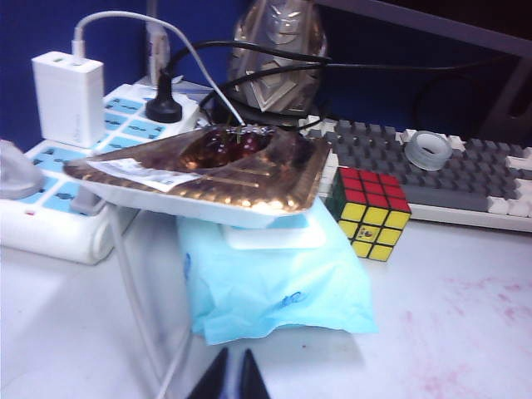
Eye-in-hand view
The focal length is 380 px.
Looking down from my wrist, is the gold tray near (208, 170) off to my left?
Yes

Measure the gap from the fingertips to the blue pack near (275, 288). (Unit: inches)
Approximately 5.3 inches

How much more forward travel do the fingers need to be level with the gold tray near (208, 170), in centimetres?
Approximately 15.1 centimetres

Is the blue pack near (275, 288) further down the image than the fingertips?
No

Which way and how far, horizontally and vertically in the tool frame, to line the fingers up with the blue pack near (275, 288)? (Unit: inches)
0.4 inches right, 3.1 inches down

